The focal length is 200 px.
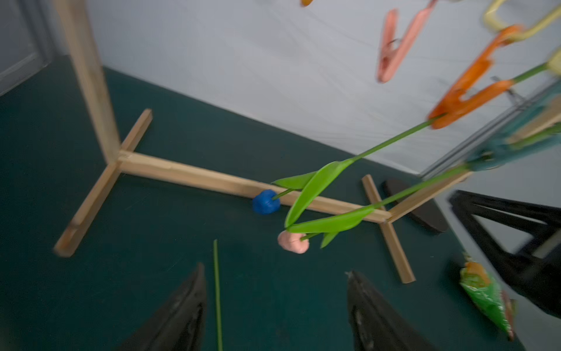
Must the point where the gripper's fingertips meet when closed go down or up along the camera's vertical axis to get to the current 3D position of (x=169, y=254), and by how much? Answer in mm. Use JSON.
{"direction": "down", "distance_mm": 66}

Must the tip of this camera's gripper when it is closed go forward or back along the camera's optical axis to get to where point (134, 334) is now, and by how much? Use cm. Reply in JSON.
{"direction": "back", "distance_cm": 3.3}

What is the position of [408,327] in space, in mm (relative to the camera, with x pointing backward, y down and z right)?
(-63, 47, 42)

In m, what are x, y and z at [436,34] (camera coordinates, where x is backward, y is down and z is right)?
(-0.445, -0.289, 0.361)

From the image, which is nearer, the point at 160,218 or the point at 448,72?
the point at 160,218

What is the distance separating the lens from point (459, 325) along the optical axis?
16.35 inches

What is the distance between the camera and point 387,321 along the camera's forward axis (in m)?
0.07

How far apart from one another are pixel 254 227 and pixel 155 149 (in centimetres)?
24.0

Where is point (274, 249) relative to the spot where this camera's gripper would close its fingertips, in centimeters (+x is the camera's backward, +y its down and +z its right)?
(-26.3, 8.5, -0.7)

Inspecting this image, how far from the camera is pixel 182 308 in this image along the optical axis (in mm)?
73

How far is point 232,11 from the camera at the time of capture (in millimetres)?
388

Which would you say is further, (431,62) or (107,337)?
(431,62)

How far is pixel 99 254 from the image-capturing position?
0.26 meters

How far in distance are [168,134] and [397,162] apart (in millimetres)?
753

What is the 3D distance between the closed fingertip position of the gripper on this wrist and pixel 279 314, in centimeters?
25.9

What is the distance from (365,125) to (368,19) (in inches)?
10.66

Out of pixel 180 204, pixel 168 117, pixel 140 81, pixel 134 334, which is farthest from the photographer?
pixel 140 81

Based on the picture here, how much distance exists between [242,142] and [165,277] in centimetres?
30.7

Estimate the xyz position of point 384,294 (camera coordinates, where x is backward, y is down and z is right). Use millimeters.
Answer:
(-390, 231, 212)

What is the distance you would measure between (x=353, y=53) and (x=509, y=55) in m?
0.38

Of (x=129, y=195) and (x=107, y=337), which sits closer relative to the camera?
(x=107, y=337)

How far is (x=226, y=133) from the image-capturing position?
0.49 m

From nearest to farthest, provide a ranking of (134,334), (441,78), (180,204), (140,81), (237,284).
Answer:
1. (134,334)
2. (237,284)
3. (180,204)
4. (140,81)
5. (441,78)

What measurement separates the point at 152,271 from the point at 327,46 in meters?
0.53

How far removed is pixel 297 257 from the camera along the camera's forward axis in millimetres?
368

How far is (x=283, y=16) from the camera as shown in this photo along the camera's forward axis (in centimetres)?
40.3

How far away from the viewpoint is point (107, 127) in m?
0.26
